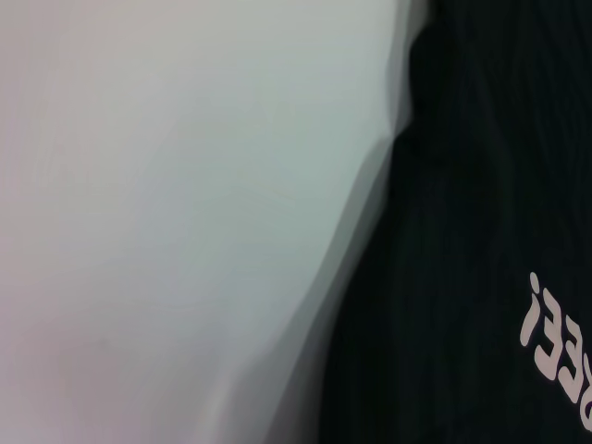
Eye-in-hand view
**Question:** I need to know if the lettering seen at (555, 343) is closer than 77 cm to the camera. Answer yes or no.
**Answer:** Yes

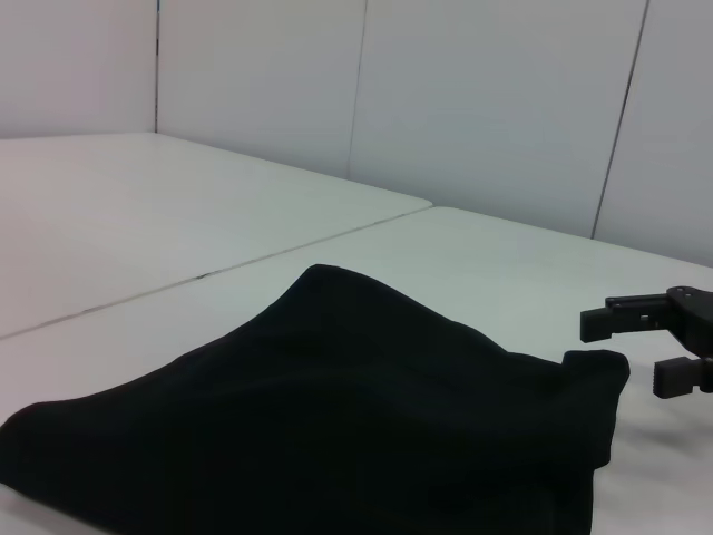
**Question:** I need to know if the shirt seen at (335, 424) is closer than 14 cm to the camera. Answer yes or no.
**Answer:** No

